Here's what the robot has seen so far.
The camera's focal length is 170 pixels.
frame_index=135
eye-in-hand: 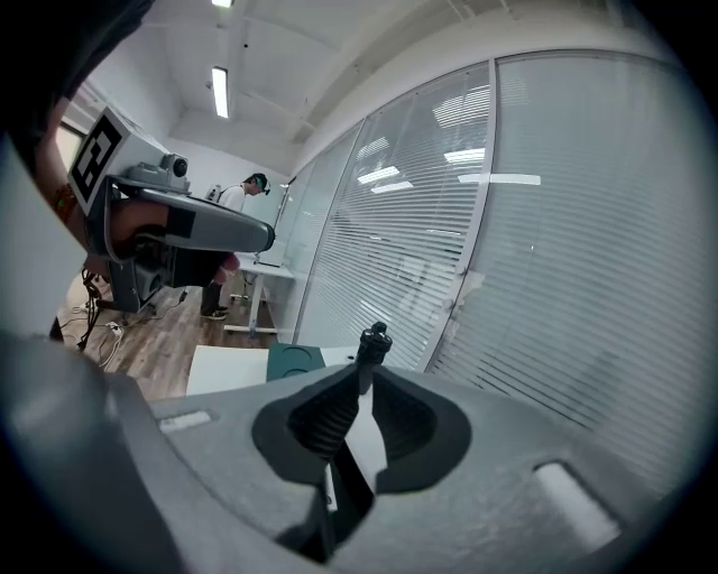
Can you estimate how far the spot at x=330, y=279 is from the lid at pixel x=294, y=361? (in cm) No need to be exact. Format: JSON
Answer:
{"value_cm": 67}
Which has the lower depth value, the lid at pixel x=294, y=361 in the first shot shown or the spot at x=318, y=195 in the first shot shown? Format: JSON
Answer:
{"value": "lid at pixel x=294, y=361 in the first shot shown"}
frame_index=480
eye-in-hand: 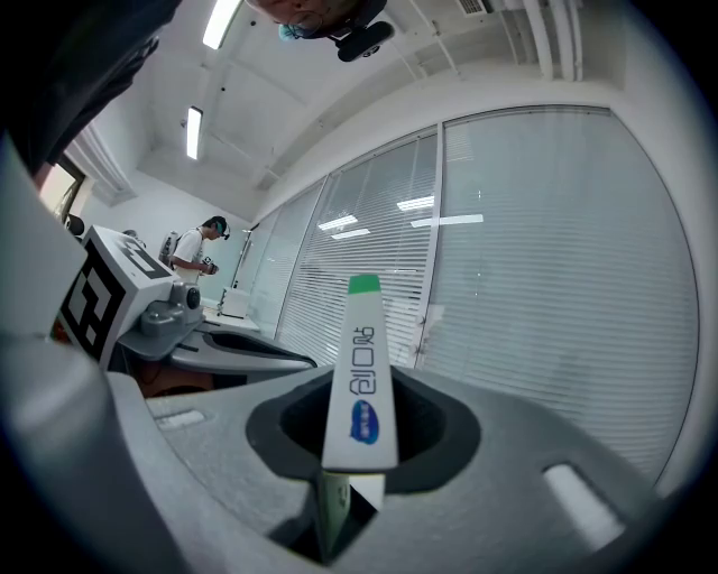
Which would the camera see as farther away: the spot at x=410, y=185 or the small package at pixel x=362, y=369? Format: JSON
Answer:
{"value": "spot at x=410, y=185"}
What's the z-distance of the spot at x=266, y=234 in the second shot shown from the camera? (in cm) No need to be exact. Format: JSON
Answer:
{"value_cm": 211}
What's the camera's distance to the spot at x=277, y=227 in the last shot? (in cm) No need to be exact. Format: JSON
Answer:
{"value_cm": 186}
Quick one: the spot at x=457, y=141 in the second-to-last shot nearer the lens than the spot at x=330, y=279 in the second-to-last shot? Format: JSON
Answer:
{"value": true}
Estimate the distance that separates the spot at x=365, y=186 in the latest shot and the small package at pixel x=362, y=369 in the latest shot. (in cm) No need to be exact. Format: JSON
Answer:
{"value_cm": 116}
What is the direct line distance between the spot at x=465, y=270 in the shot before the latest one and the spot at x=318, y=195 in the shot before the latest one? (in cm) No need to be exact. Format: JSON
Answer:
{"value_cm": 151}
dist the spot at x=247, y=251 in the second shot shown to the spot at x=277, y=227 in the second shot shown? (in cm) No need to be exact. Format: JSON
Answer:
{"value_cm": 132}
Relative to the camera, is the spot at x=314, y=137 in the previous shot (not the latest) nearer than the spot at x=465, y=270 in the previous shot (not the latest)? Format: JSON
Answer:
{"value": false}
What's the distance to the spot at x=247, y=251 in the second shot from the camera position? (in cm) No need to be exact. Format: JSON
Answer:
{"value_cm": 267}
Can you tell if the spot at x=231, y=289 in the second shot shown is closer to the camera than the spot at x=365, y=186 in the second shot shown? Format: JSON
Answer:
{"value": false}
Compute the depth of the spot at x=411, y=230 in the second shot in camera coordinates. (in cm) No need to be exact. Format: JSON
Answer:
{"value_cm": 71}
